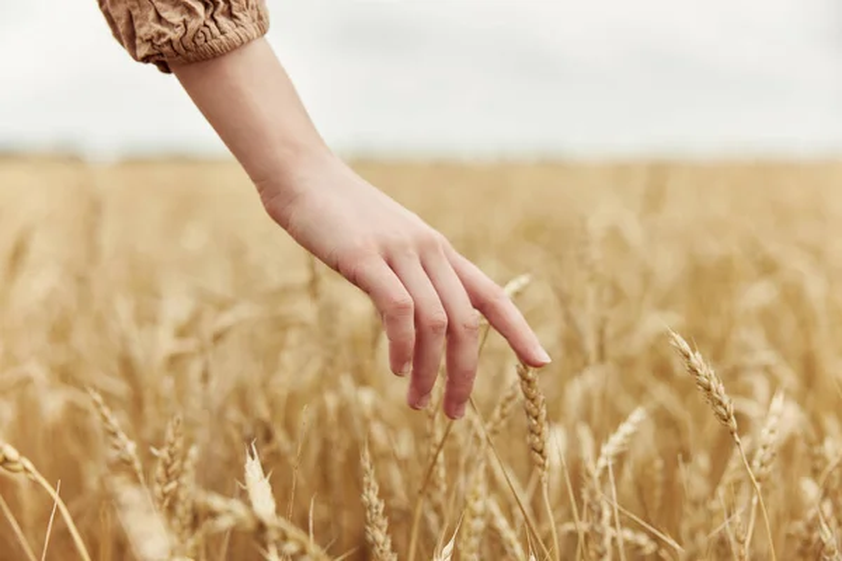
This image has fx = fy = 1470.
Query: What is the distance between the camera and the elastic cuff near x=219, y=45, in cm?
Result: 97cm
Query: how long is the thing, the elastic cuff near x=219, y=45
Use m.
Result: 0.08m
